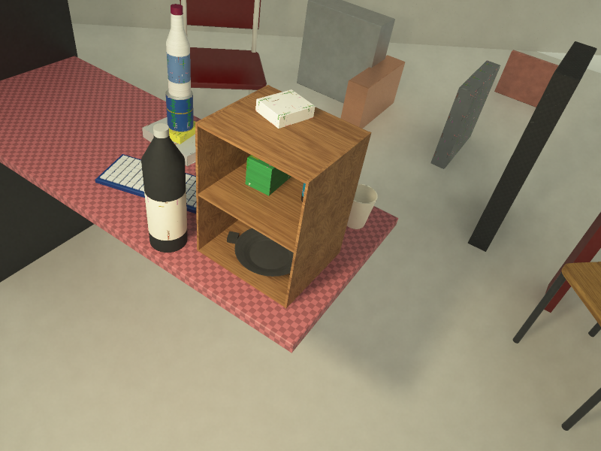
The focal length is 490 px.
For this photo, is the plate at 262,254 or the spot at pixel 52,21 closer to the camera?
The plate at 262,254.
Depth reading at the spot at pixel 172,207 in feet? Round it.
3 feet.
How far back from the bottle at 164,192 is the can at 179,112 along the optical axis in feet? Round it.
1 foot.
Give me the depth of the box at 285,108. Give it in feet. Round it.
3 feet.
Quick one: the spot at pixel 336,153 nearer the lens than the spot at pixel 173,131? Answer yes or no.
Yes.
